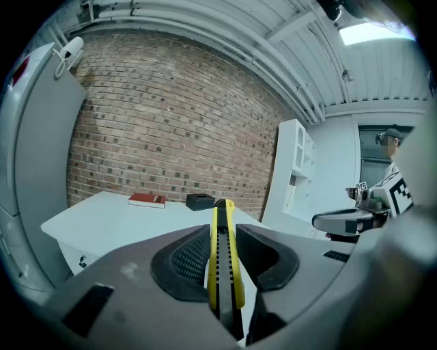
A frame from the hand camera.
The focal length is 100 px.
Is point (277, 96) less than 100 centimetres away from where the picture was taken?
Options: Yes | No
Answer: No
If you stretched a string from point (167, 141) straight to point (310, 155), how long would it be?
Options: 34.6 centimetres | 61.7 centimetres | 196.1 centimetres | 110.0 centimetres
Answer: 196.1 centimetres
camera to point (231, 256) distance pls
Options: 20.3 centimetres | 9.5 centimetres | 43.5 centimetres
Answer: 9.5 centimetres
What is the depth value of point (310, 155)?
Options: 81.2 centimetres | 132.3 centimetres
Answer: 132.3 centimetres
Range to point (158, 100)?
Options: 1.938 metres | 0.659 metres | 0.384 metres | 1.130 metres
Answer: 0.659 metres
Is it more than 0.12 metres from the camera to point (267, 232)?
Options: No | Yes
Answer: No
